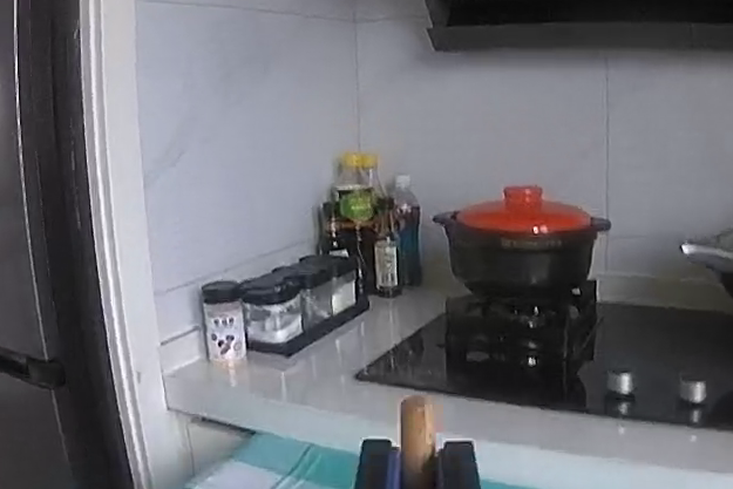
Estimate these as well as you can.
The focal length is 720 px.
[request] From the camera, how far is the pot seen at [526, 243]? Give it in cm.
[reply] It's 93.8 centimeters away.
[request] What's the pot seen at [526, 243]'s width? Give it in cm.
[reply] Just about 20.3 centimeters.
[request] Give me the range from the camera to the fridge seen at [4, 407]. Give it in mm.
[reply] I'd estimate 1080 millimeters.
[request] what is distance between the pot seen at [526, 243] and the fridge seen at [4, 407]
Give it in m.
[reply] About 0.903 meters.
